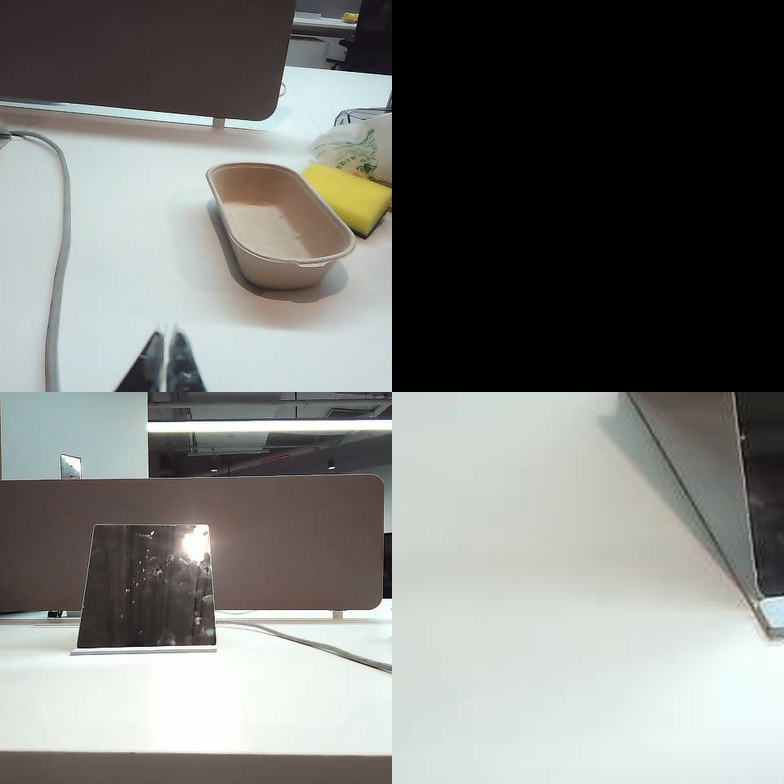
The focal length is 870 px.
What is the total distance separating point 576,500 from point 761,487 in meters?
0.103

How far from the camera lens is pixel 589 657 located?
1.090 feet

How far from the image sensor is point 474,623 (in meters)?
0.348

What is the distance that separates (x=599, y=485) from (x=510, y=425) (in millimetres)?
85

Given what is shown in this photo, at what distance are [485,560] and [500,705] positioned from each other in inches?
3.56

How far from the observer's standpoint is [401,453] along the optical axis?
0.463 m

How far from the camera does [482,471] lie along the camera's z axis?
1.471 feet

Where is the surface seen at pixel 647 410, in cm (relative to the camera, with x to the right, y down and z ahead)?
(3.5, -10.3, 50.0)

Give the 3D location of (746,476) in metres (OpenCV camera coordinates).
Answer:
(0.064, -0.046, 0.356)

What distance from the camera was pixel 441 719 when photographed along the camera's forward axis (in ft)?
1.000

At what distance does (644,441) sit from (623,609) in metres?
0.152

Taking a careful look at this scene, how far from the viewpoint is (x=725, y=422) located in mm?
485

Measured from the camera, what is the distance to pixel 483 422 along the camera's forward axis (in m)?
0.496

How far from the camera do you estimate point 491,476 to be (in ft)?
1.459

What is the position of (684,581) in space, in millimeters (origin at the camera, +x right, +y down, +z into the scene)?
(41, -3, 373)

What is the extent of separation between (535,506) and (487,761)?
0.531 ft

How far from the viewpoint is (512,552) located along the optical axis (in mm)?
389
